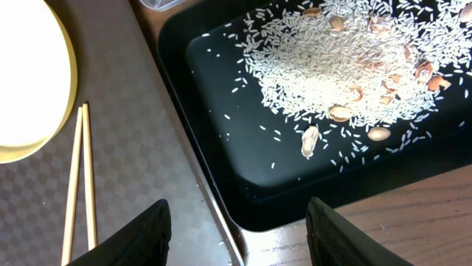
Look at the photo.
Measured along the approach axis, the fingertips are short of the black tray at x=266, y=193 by 4.5 inches.
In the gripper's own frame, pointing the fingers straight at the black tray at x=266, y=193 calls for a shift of 1.2 inches right and 3.1 inches down.
